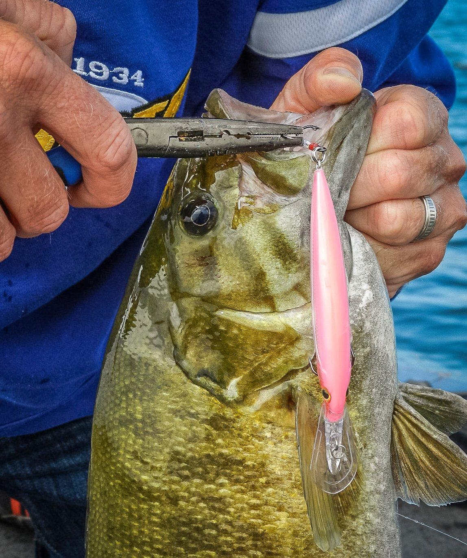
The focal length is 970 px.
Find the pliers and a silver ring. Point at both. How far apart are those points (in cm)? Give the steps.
Pliers: pixel (192, 140), depth ≈ 38.6 cm
Silver ring: pixel (427, 218), depth ≈ 48.2 cm
Difference across the image ≈ 11.5 cm
Depth difference = 48.2 - 38.6 = 9.6 cm
Total distance = sqrt(difference across the image^2 + depth difference^2) = sqrt(11.5^2 + 9.6^2) = 15.0 cm
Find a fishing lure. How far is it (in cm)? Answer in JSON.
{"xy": [331, 339], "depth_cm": 39.1}
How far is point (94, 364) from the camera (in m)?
0.587
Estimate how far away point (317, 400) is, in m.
0.417
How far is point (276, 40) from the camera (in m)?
0.583
